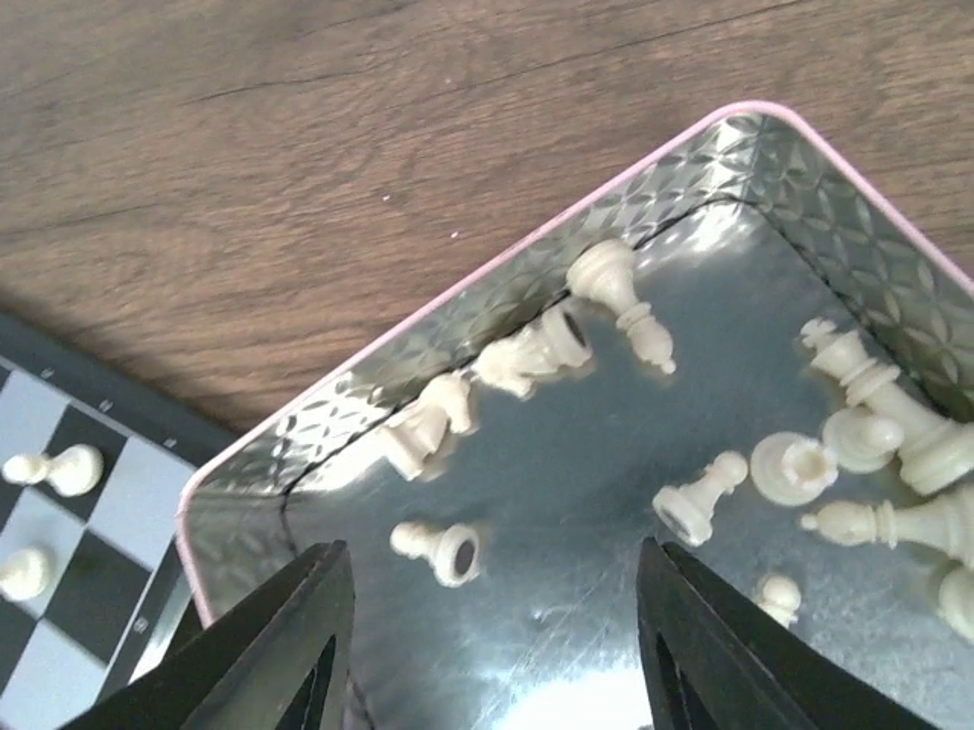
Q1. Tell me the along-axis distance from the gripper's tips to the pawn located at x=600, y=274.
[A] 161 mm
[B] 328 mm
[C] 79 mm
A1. [C]

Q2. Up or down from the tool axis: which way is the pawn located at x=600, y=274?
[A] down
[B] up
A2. [B]

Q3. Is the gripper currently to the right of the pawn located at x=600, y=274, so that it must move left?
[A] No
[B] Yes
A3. [A]

